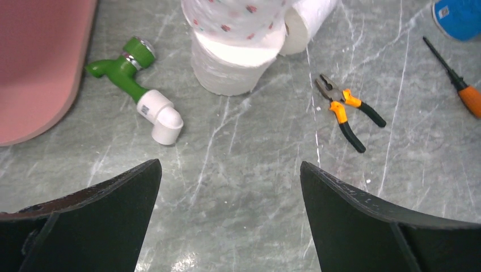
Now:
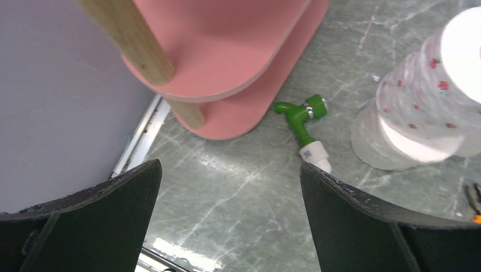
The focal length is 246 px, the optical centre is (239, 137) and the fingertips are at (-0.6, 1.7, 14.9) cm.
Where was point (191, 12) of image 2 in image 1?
out of view
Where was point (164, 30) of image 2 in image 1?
out of view
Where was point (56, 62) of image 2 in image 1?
out of view
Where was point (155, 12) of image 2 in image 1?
out of view
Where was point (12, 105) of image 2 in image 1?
out of view
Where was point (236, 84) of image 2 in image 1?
out of view
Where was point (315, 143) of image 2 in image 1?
[149, 93]
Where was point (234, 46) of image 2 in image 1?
out of view
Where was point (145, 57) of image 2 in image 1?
out of view
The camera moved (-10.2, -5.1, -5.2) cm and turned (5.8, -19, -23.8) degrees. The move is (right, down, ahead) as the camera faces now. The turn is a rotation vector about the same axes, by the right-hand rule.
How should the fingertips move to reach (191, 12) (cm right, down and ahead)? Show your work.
Same point in image 1: out of view, so can't triangulate
Estimated depth ≈ 26.5 cm
Right of the camera ≈ -5.3 cm
Down from the camera ≈ -13.6 cm
From the fingertips = (right, down, depth) - fingertips = (-5.3, -13.6, 26.5) - (-0.6, 1.7, 14.9) = (-4.7, -15.3, 11.6) cm
Between the fingers? no
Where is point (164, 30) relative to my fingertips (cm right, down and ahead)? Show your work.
Same point in image 1: out of view, so can't triangulate
Estimated depth ≈ 26.1 cm
Right of the camera ≈ -8.0 cm
Down from the camera ≈ -11.5 cm
From the fingertips = (right, down, depth) - fingertips = (-8.0, -11.5, 26.1) - (-0.6, 1.7, 14.9) = (-7.4, -13.2, 11.2) cm
Between the fingers? no
